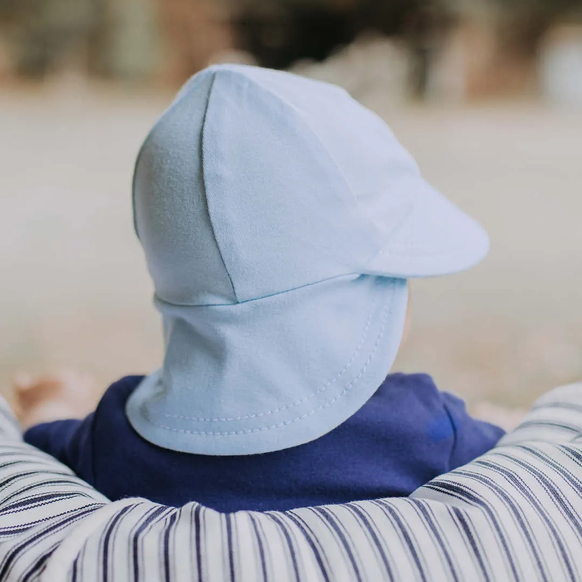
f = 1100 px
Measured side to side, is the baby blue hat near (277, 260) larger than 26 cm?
No.
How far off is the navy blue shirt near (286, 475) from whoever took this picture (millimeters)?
610 mm.
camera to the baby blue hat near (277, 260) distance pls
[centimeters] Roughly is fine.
61 cm.
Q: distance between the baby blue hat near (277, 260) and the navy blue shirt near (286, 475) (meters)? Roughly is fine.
0.12 m.
